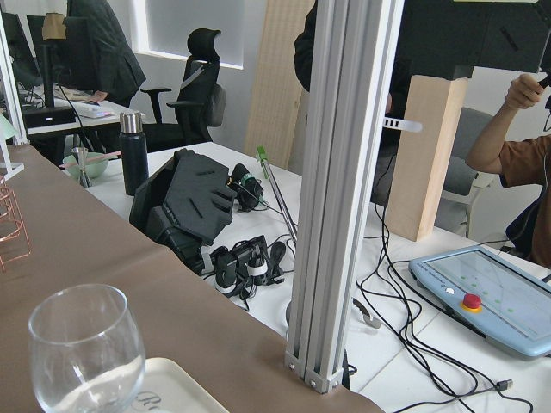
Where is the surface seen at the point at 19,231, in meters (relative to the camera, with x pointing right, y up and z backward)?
(-0.442, -0.044, -0.683)

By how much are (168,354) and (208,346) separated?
0.048m

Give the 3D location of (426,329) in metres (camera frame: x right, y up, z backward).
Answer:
(0.251, -0.209, -0.666)

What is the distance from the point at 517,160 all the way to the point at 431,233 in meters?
0.366

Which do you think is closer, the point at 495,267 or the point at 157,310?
the point at 157,310

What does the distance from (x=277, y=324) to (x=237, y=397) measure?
190 mm

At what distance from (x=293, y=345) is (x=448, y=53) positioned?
717mm

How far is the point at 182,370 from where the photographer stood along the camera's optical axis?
17.73 inches

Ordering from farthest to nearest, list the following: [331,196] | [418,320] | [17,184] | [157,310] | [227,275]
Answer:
[17,184]
[418,320]
[227,275]
[157,310]
[331,196]

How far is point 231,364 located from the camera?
0.463m

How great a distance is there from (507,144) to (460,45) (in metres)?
0.392

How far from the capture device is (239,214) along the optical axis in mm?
951

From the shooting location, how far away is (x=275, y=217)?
95.2 cm

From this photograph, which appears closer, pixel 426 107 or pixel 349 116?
pixel 349 116

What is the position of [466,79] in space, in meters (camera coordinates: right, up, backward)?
(0.410, 0.272, -0.860)

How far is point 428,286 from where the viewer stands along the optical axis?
733 millimetres

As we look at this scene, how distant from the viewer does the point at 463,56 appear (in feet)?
2.745

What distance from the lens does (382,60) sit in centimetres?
30.8

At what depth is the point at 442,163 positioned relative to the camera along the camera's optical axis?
886 millimetres

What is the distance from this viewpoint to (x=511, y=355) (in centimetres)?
61.8

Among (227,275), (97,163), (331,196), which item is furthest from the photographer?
(97,163)

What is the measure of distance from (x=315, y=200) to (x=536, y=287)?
0.591 metres

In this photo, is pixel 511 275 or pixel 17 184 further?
pixel 17 184
